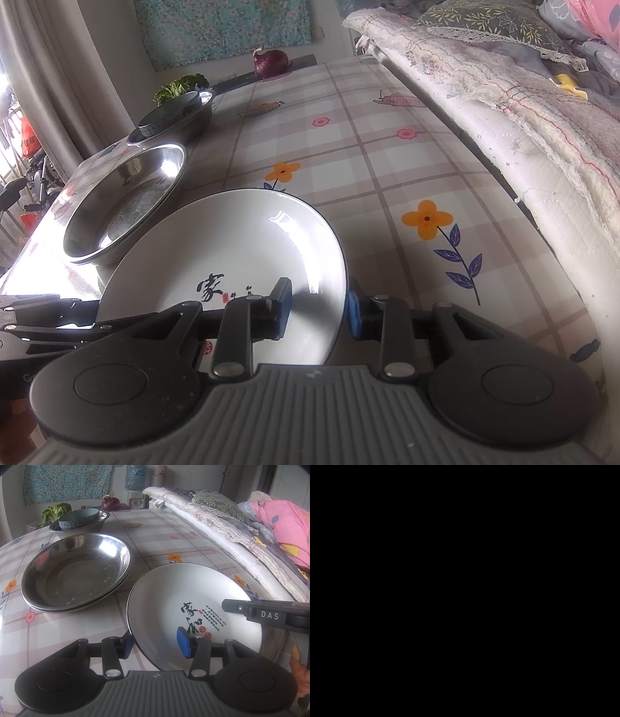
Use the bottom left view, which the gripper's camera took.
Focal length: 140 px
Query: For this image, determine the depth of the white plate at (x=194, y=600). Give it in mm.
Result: Approximately 207 millimeters
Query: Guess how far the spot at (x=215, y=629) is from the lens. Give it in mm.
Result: Approximately 182 millimeters
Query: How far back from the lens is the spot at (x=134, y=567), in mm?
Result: Approximately 255 millimeters
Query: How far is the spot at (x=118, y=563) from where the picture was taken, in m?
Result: Approximately 0.238 meters
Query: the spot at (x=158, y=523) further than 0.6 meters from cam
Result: No
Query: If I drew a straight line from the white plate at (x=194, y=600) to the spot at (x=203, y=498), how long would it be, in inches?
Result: Approximately 20.8 inches
